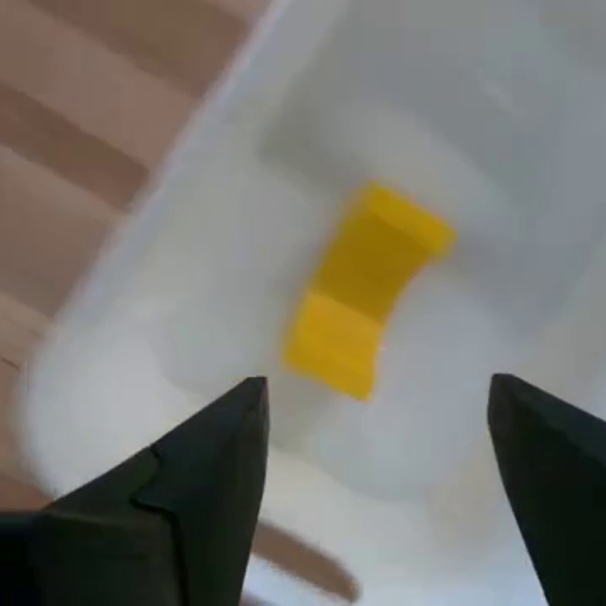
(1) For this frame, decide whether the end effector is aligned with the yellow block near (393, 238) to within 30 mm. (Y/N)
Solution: Y
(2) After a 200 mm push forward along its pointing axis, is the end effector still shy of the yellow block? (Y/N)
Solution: N
